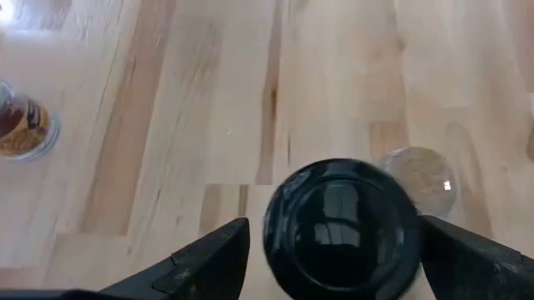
Operator: Would pulling the small cork-topped saffron jar seen at <20, 127> to the left bring it closer to the centre of the photo?
A. no
B. yes
Robot: A
Operator: If a cursor that belongs on the small cork-topped saffron jar seen at <20, 127> sat on the black-lidded jar seen at <342, 236> instead, which way would it be off, left or right?
A. right
B. left
Robot: A
